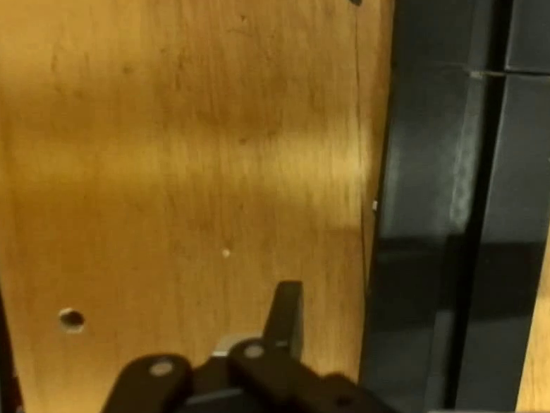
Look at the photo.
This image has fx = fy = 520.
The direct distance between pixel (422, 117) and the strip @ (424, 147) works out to 11 millimetres.
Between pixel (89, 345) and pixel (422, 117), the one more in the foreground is pixel (422, 117).
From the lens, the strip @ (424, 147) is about 187 millimetres away.
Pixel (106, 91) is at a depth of 200 millimetres.
